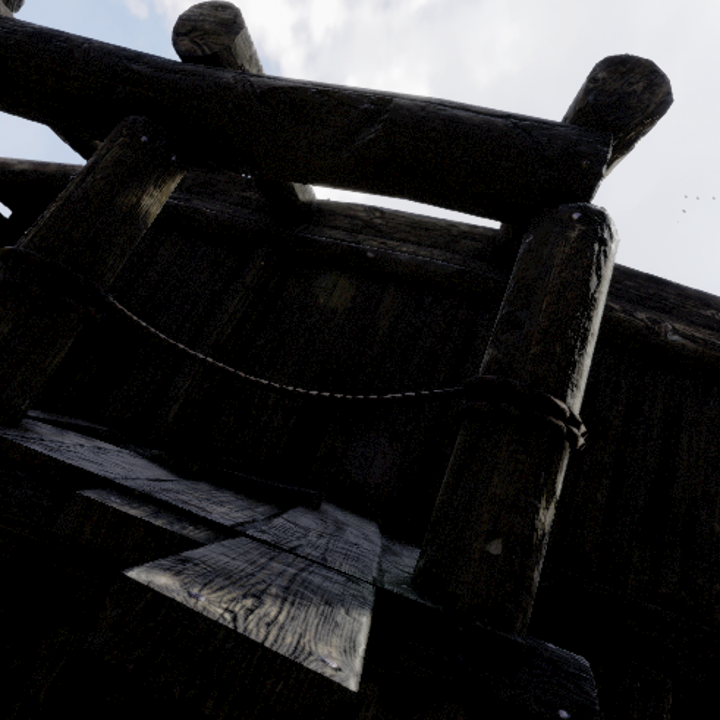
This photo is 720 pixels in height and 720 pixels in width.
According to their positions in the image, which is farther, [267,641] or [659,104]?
[659,104]

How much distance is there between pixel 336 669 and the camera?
882 millimetres

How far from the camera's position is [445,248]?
15.3 feet

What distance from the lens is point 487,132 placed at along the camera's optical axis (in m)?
2.23

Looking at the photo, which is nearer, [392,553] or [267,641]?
[267,641]

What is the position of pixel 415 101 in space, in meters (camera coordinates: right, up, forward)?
(0.27, 1.27, 2.34)

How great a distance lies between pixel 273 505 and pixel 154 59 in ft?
8.23

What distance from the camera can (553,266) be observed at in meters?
2.04

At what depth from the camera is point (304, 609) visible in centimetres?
110

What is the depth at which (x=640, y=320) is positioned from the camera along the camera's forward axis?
428 cm

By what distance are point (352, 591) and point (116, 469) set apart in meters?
1.17

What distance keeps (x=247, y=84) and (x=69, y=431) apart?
7.30 feet

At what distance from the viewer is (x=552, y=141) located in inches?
86.5

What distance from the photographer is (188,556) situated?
1.14 meters

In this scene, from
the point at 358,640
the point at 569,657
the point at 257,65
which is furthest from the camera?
the point at 257,65

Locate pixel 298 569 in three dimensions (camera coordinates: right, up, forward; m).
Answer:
(-0.19, -0.63, 1.40)

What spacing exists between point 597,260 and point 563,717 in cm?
170

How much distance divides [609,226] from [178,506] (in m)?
2.15

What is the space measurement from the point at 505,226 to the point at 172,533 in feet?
11.7

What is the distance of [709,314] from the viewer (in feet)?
14.5

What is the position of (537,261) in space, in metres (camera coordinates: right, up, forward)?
(0.78, 0.43, 2.09)

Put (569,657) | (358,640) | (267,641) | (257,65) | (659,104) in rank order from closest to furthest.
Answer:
1. (267,641)
2. (358,640)
3. (569,657)
4. (659,104)
5. (257,65)

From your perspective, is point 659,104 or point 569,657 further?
point 659,104
